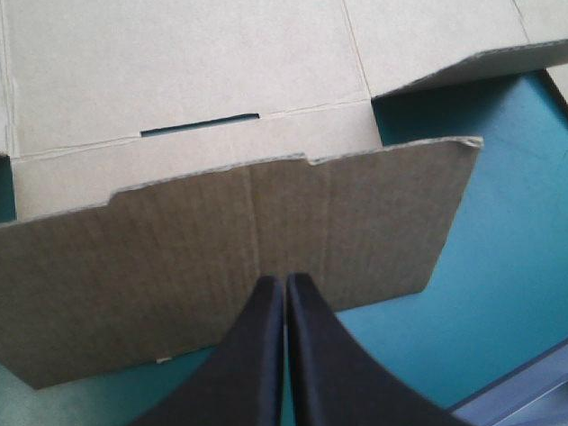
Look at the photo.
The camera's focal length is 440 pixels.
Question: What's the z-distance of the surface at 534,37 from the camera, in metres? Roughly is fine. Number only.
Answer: 0.26

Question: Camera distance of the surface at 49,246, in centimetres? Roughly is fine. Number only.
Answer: 13

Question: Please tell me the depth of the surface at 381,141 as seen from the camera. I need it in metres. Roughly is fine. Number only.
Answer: 0.23

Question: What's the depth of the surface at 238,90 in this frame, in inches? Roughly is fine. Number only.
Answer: 9

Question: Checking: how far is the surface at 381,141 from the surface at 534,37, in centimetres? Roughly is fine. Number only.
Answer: 12

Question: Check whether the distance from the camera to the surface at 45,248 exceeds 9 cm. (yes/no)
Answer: yes

